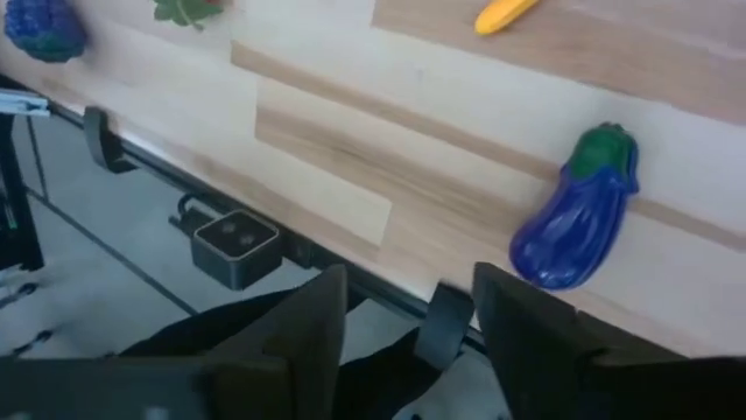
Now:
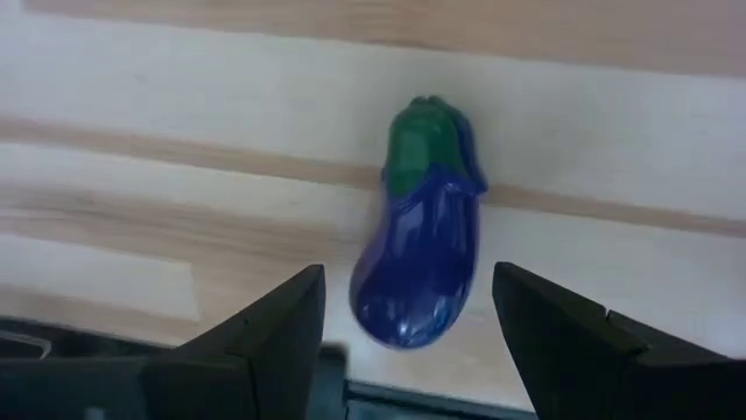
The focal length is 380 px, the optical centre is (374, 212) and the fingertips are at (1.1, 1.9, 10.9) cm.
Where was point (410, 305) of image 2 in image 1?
[554, 262]
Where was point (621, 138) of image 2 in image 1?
out of view
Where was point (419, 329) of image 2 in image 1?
[554, 277]
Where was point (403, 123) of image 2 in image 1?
[591, 136]
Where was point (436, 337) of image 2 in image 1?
[562, 289]
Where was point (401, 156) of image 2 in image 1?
[583, 157]
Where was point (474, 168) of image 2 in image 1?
[633, 176]
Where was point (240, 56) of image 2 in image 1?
[488, 75]
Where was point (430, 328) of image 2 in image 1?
[560, 282]
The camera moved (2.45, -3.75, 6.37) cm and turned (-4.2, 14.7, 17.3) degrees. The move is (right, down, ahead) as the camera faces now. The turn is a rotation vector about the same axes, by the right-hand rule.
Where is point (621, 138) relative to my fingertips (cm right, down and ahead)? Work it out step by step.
Match in image 1: out of view, so can't triangulate
Depth ≈ 10.4 cm
Right of the camera = (x - centre x) * depth / focal length = (621 - 374) * 10.4 / 380 = 6.8 cm
Down from the camera = (y - centre y) * depth / focal length = (138 - 212) * 10.4 / 380 = -2.0 cm
Offset = (right, down, depth) - fingertips = (6.8, -2.0, 10.4) - (1.1, 1.9, 10.9) = (5.7, -3.9, -0.5) cm
Would closing now pinch that exact spot? no
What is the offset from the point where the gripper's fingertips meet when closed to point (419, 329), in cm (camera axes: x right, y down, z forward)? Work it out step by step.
Match in image 1: (554, 277)
Lens distortion: small
Without the rotation = (554, 277) rotated by (4.2, -14.7, -17.3) degrees = (452, 207)
Disparity in y = 207 - 329 = -122 px
Pixels from centre = 207 - 212 = -5 px
Depth = (focal length * move down - pixels from centre * move ahead) / disparity = (380 * (-3.75) - (-5) * 6.37) / (-122) = (-1425 - (-31.85)) / (-122) = -1393.15 / (-122) = 11.4 cm
Right of the camera = (x - centre x) * depth / focal length = (419 - 374) * 11.4 / 380 = 1.4 cm
Down from the camera = (y - centre y) * depth / focal length = (329 - 212) * 11.4 / 380 = 3.5 cm
Offset = (right, down, depth) - fingertips = (1.4, 3.5, 11.4) - (1.1, 1.9, 10.9) = (0.3, 1.6, 0.5) cm
Would closing now pinch that exact spot? maybe
